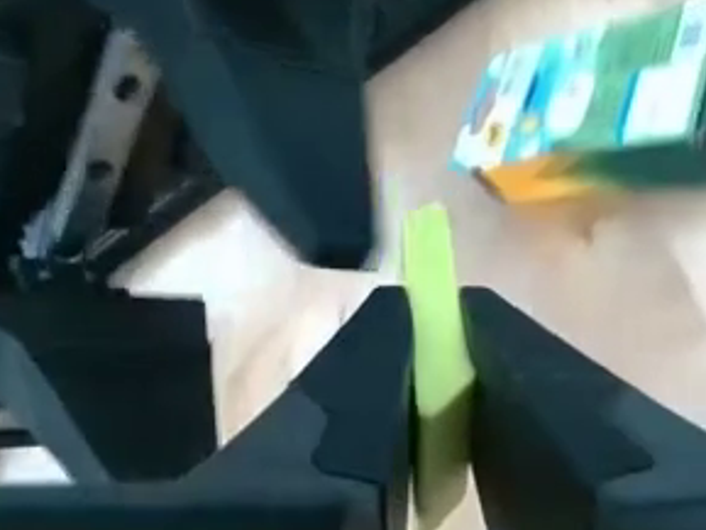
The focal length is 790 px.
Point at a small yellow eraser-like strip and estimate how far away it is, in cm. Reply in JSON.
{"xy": [443, 365], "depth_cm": 9.1}
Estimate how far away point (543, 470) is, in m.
0.070
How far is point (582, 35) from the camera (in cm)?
34.9
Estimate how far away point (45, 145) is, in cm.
16.3
